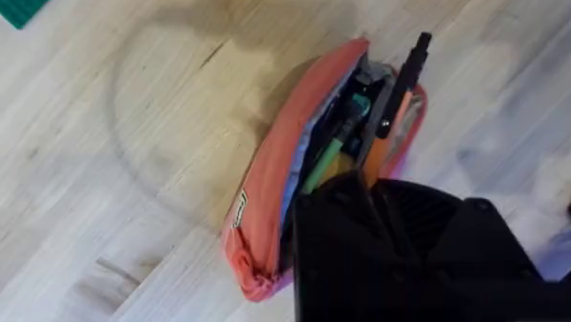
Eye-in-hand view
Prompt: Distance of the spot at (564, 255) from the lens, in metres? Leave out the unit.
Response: 0.393

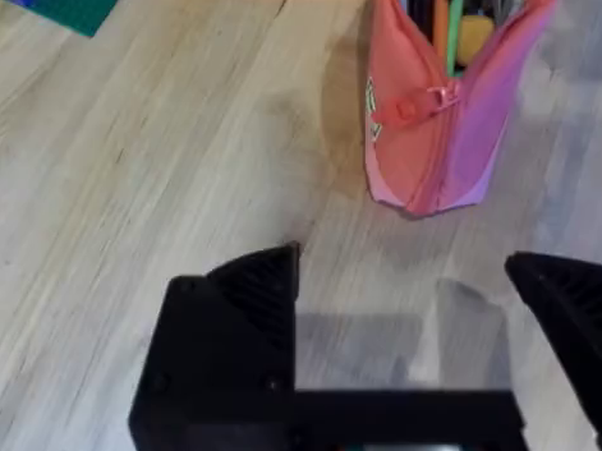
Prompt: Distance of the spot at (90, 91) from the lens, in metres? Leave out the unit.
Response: 0.343

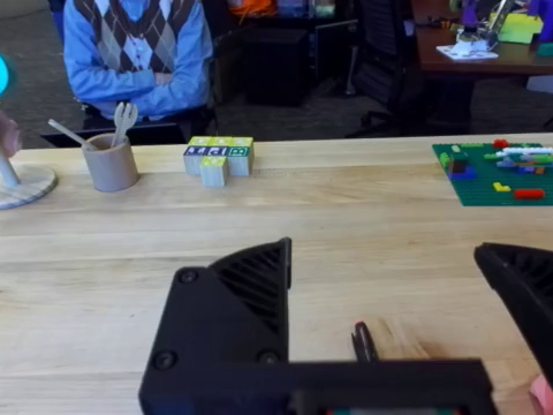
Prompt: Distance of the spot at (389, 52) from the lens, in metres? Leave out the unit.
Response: 1.691

